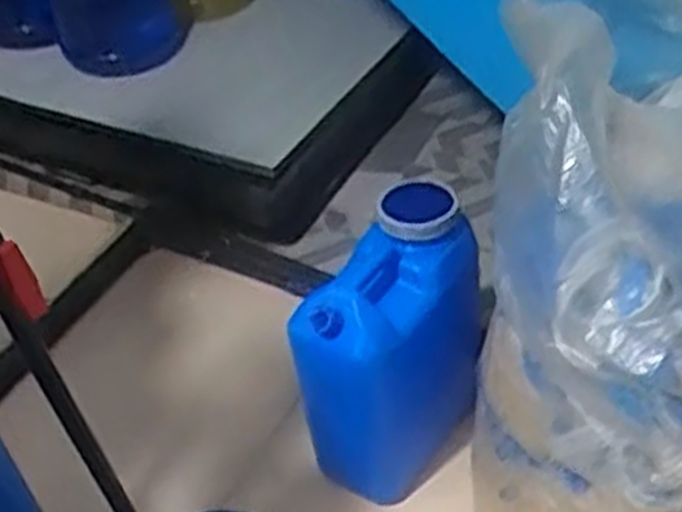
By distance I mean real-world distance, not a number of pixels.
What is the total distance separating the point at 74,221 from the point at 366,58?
81.9 cm

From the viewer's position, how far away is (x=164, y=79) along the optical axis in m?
2.03

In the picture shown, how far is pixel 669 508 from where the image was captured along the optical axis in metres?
1.17

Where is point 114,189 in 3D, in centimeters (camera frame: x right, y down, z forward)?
(-50.1, -14.4, 235.1)

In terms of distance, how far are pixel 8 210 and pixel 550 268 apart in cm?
168.9

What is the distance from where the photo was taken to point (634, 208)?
1.10 m

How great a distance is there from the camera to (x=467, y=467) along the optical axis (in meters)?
1.68

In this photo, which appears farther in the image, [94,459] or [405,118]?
[405,118]

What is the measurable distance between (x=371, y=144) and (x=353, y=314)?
101.2 centimetres

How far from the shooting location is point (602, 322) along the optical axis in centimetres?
111.9

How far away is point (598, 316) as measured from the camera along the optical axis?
3.679ft

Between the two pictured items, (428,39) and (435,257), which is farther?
(428,39)

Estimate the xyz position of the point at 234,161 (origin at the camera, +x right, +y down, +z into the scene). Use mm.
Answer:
(-225, -199, 2221)

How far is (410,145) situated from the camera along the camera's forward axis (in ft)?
7.74

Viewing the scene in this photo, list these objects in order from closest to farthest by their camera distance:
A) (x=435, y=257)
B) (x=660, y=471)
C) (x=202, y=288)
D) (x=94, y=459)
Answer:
1. (x=660, y=471)
2. (x=435, y=257)
3. (x=94, y=459)
4. (x=202, y=288)

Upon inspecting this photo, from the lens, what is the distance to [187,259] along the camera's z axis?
2.22m

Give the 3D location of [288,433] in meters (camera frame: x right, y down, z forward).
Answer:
(-0.090, 0.304, 1.732)

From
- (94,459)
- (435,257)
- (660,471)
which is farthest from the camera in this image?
(94,459)

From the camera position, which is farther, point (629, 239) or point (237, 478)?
point (237, 478)

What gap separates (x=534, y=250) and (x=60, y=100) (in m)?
1.53

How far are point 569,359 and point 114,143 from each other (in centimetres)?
147.6

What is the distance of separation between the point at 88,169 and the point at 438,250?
3.868ft

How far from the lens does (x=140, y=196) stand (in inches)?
92.93
